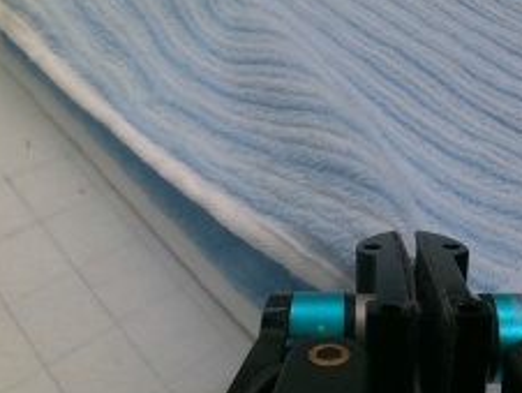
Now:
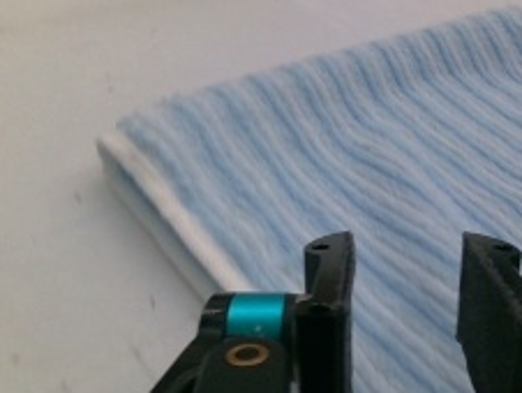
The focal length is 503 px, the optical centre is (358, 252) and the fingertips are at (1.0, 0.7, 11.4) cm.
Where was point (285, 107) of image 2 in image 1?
out of view
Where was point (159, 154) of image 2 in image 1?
[25, 8]
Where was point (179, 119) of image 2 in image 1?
out of view
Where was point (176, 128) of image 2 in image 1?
out of view
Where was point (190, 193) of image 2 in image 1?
[59, 40]
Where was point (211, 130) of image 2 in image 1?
out of view
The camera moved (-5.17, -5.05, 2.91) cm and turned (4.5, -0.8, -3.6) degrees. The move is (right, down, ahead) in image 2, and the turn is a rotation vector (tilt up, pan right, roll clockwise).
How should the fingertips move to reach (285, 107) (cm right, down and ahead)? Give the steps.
In image 1: out of view, so can't triangulate
Depth by eye ≈ 23.1 cm
Right of the camera = (x - centre x) * depth / focal length = (285 - 358) * 23.1 / 503 = -3.4 cm
Down from the camera = (y - centre y) * depth / focal length = (107 - 252) * 23.1 / 503 = -6.7 cm
From the fingertips = (right, down, depth) - fingertips = (-3.4, -6.7, 23.1) - (1.0, 0.7, 11.4) = (-4.4, -7.4, 11.7) cm
Between the fingers? no
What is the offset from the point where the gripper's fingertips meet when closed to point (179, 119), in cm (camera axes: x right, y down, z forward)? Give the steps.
In image 1: out of view, so can't triangulate
Depth by eye ≈ 20.2 cm
Right of the camera = (x - centre x) * depth / focal length = (179 - 358) * 20.2 / 503 = -7.2 cm
Down from the camera = (y - centre y) * depth / focal length = (119 - 252) * 20.2 / 503 = -5.3 cm
From the fingertips = (right, down, depth) - fingertips = (-7.2, -5.3, 20.2) - (1.0, 0.7, 11.4) = (-8.2, -6.0, 8.8) cm
Between the fingers? no
